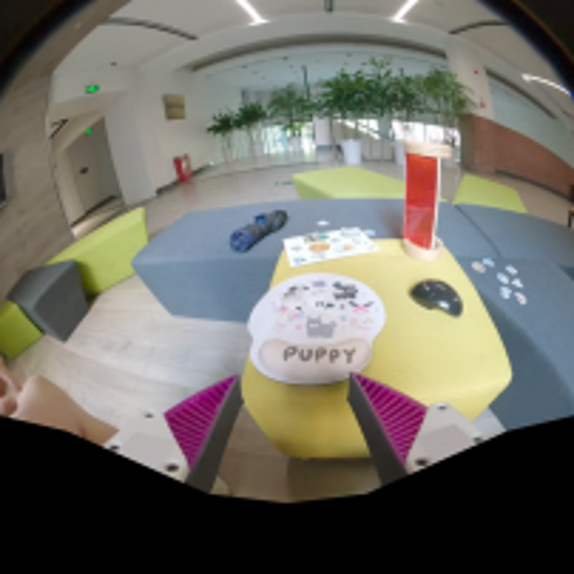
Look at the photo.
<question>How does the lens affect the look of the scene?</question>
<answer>Wide-angle fisheye distortion</answer>
<question>Please report the distance between the lens and the yellow table at (475,353).</question>
<answer>Approximately 28 centimeters</answer>
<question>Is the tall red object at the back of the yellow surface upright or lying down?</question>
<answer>Upright</answer>
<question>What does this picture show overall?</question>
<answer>A gripper reaches toward a yellow surface holding a mouse pad marked PUPPY, a black computer mouse and a tall red object, in a bright lobby with grey and green seating and plants.</answer>
